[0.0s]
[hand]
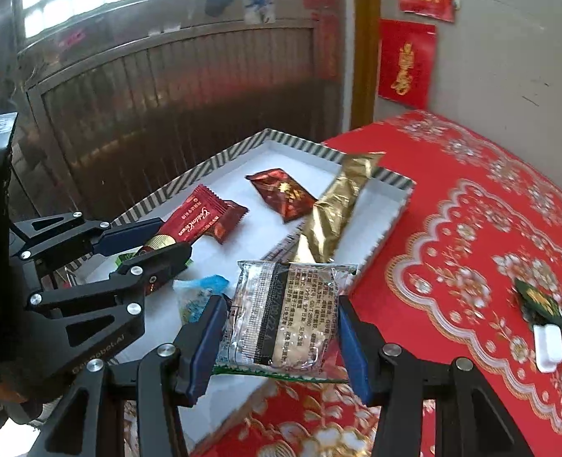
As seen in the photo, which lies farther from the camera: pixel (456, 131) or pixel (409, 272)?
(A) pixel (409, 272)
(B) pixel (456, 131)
(B)
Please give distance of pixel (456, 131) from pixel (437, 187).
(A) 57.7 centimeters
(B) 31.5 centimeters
(B)
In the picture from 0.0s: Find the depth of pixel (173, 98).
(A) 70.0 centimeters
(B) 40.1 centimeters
(B)
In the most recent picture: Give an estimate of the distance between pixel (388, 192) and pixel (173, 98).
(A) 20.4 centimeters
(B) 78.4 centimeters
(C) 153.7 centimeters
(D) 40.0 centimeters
(D)
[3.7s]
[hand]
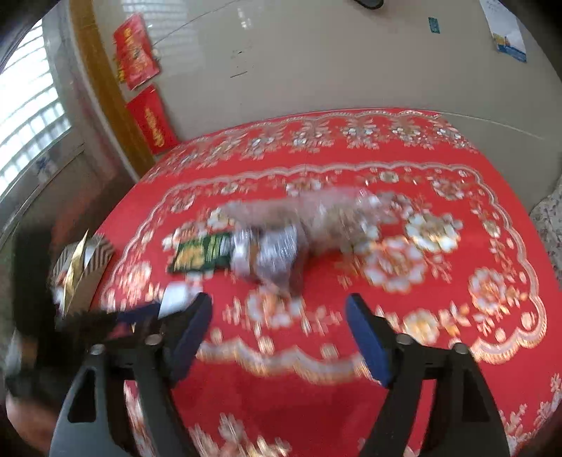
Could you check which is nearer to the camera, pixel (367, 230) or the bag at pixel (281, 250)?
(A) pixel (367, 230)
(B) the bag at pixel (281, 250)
(B)
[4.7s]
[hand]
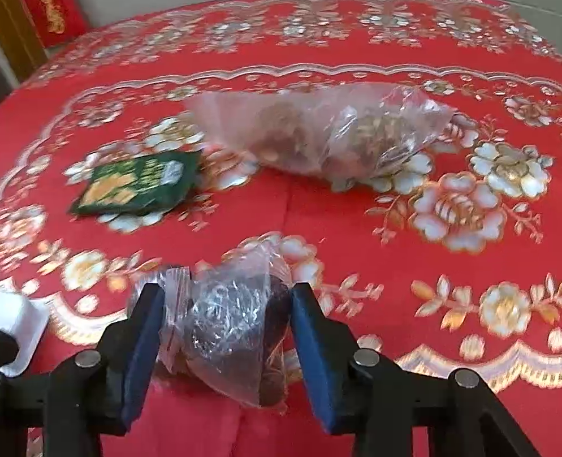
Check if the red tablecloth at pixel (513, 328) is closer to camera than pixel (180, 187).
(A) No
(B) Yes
(B)
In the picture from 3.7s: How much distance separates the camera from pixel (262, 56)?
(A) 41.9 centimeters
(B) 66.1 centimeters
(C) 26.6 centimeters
(A)
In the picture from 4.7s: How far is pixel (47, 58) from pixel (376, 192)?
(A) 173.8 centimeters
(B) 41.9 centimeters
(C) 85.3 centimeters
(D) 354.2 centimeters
(C)
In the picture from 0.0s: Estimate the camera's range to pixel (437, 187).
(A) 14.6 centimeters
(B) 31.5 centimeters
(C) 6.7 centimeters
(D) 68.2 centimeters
(B)
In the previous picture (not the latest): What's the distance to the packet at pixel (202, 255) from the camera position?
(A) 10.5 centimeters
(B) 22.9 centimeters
(B)
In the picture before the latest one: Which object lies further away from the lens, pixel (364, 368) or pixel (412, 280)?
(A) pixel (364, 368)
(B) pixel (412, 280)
(B)
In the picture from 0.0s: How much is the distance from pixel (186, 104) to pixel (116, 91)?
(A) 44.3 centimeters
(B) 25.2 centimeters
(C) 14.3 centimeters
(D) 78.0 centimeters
(C)
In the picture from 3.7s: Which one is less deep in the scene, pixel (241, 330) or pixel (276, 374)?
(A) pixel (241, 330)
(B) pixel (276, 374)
(B)
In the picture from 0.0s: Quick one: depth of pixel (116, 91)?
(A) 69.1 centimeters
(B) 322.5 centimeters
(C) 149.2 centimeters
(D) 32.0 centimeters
(D)
